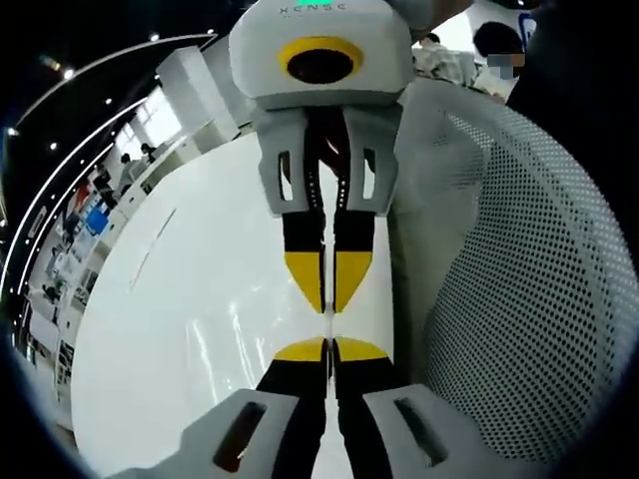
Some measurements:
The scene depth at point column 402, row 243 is 232 mm.
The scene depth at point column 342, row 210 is 116 mm.
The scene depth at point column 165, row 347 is 221 mm.
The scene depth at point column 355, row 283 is 128 mm.
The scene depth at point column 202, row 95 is 3055 mm.
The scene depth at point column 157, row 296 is 294 mm.
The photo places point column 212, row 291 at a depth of 264 mm.
